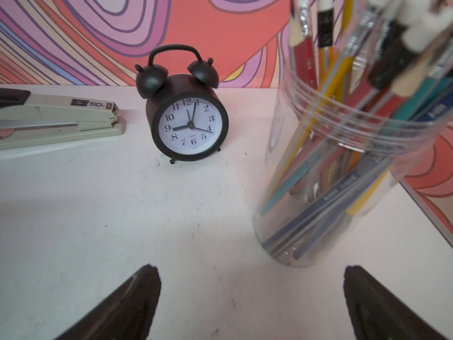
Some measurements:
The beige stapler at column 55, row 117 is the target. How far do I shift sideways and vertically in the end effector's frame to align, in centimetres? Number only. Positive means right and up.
(-24.2, 3.4)
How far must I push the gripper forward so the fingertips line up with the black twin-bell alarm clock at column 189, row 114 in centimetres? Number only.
14.9
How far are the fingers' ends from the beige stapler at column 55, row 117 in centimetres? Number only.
29.6
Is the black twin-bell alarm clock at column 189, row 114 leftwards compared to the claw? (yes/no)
Yes.
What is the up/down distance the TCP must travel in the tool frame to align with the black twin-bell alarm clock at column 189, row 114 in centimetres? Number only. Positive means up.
4.2
